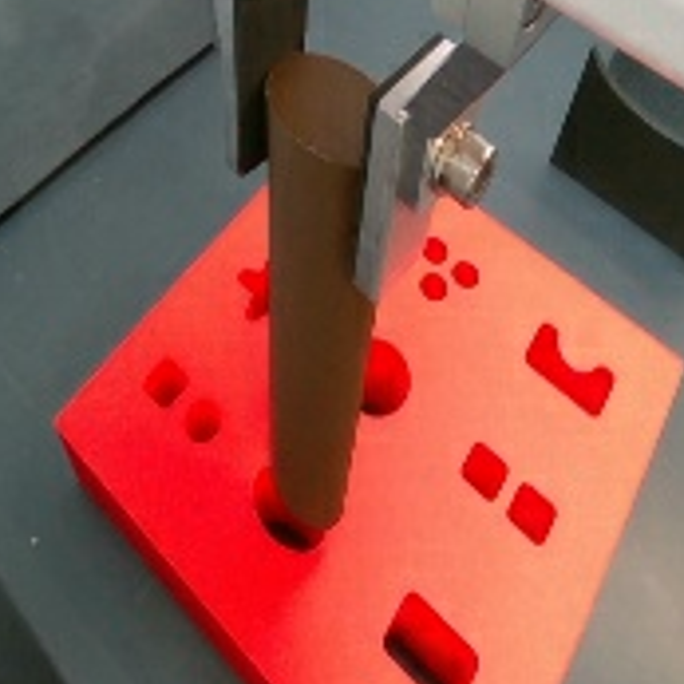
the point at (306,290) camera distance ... 16.0 cm
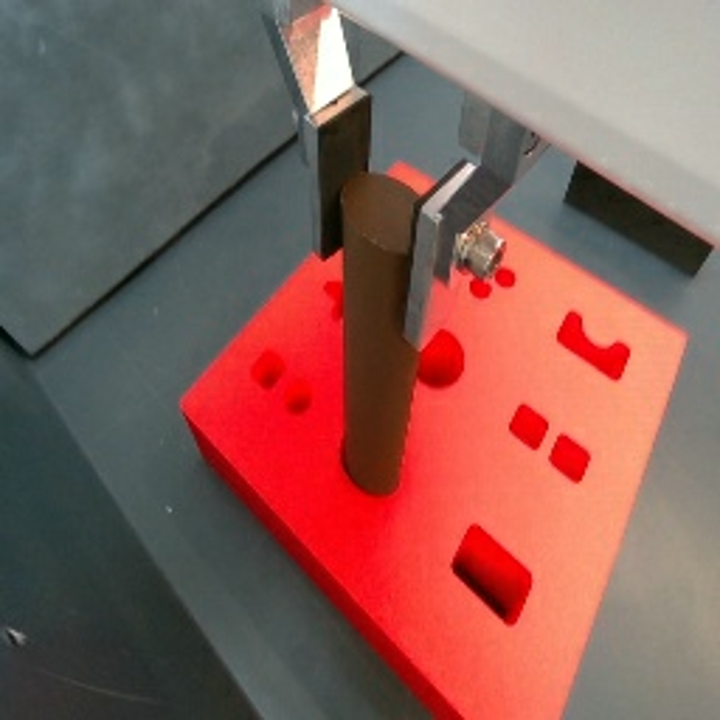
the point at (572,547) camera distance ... 22.1 cm
